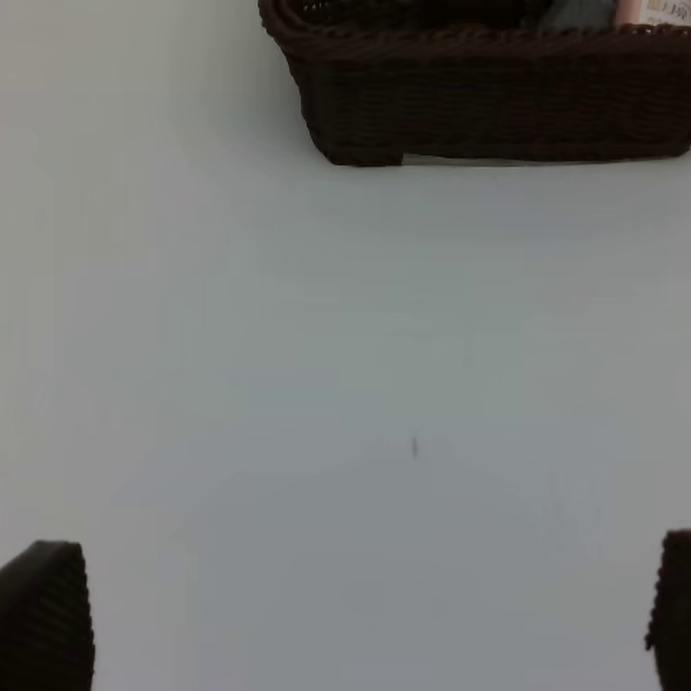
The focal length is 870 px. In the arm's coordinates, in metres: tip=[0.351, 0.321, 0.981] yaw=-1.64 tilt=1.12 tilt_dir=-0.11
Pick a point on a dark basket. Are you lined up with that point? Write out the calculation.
Dark basket: pixel (514, 101)
Going straight down, the gripper lands: below the picture
Offset right in the picture ≈ 0.105 m
Offset up in the picture ≈ 0.363 m
Picture right, in the arm's axes = (cos(yaw), sin(yaw)) = (cos(-1.64), sin(-1.64)) = (-0.069, -0.998)
Picture up, in the arm's axes = (-sin(yaw), cos(yaw)) = (0.998, -0.069)
Move = offset right × picture right + offset up × picture up = 0.105 × (-0.069, -0.998) + 0.363 × (0.998, -0.069) = (0.355, -0.130) m
Target = tip + move = (0.351, 0.321) + (0.355, -0.130) = (0.706, 0.191) m
Length of the move = √(0.355² + (-0.130)²) = 0.378 m
Lined up (within 0.02 m)? 0.378 ≥ 0.02, so no
